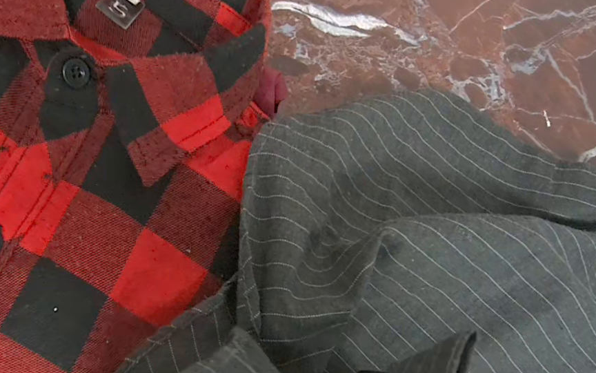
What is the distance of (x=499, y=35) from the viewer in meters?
0.429

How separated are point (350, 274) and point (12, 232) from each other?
0.540 ft

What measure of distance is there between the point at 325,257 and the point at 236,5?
137 mm

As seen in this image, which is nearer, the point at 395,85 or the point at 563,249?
the point at 563,249

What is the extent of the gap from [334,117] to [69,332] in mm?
195

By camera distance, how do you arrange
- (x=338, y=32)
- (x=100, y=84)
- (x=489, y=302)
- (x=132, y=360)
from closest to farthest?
(x=132, y=360) → (x=100, y=84) → (x=489, y=302) → (x=338, y=32)

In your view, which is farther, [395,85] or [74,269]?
[395,85]

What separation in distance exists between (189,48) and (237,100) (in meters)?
0.038

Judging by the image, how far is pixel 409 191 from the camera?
345 mm

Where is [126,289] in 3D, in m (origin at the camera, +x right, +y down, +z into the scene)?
(-0.080, 0.045, 0.206)

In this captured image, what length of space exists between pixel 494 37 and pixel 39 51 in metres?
0.342

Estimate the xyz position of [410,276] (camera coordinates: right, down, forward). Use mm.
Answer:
(60, 49, 289)

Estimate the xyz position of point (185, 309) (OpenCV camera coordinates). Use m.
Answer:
(-0.055, 0.056, 0.221)

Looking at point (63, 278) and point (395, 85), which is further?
point (395, 85)

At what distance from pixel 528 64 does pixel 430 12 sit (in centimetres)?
8.6

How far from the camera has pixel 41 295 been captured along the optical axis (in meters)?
0.185

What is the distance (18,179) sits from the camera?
0.191 m

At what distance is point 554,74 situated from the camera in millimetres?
440

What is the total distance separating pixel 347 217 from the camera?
11.58 inches

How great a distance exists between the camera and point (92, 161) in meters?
0.214

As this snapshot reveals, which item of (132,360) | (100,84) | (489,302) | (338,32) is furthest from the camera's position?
(338,32)

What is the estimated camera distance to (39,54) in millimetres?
204

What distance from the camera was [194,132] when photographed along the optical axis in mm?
242
